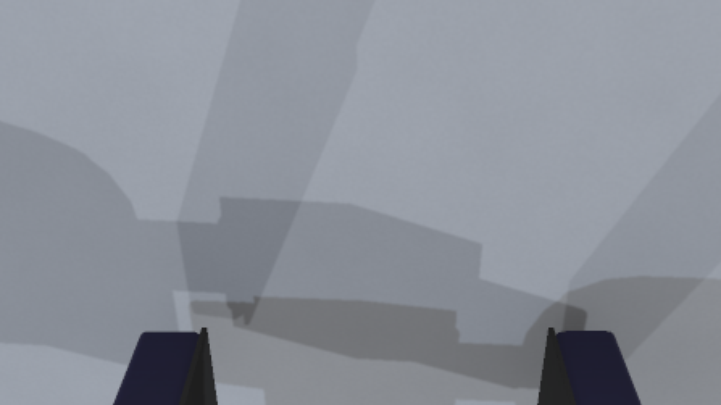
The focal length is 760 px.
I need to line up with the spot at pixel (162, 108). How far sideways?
Left by 3.7 cm
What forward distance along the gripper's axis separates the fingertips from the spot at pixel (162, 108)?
Approximately 0.8 cm
